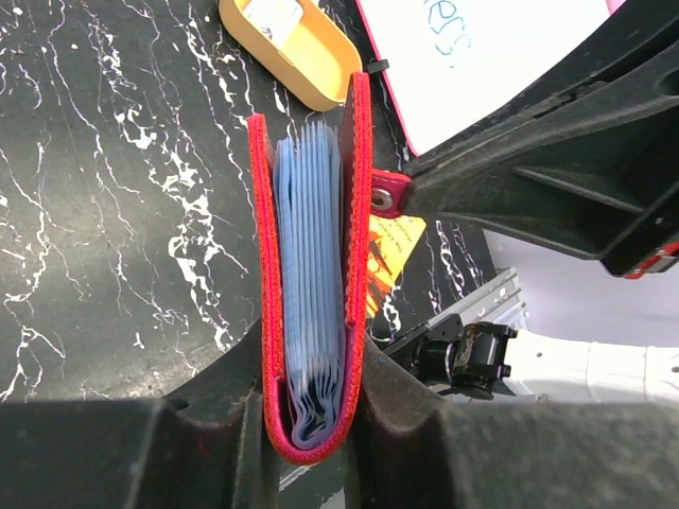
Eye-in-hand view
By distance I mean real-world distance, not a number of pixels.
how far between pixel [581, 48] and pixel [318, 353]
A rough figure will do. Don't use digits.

thirteen centimetres

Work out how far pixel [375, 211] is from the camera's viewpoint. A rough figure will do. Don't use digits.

sixteen centimetres

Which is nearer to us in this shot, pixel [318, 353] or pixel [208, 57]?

pixel [318, 353]

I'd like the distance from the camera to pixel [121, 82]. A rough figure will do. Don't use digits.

forty-four centimetres

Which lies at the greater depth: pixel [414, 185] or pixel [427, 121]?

pixel [427, 121]

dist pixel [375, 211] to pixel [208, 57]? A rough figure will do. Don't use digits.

forty-four centimetres

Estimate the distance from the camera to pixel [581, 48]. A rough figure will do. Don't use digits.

fifteen centimetres

